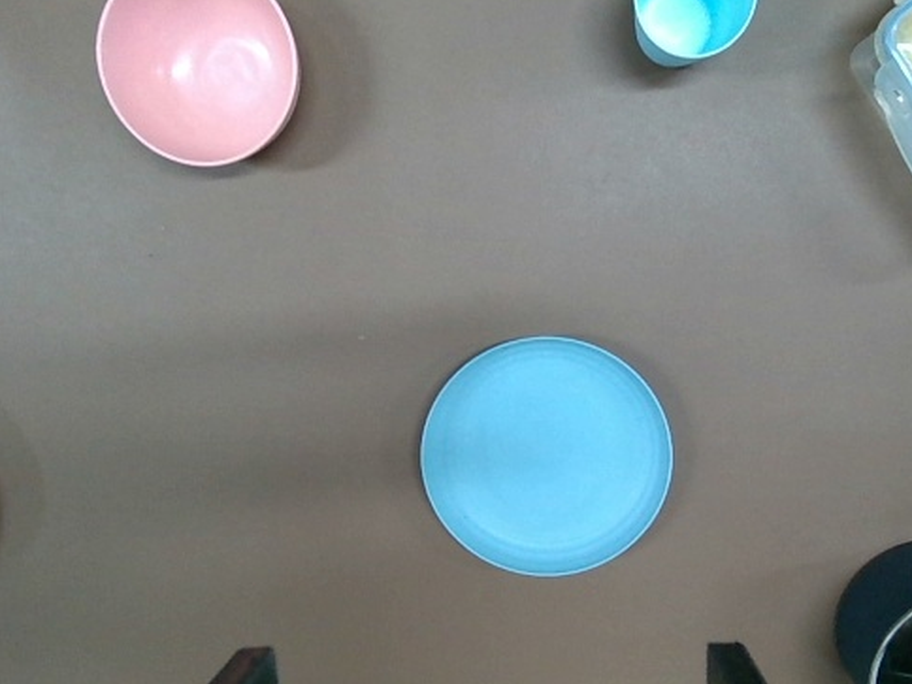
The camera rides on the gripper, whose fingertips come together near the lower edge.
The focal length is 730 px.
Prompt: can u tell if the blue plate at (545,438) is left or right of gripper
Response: right

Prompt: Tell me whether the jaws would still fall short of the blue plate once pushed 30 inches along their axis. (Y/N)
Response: N

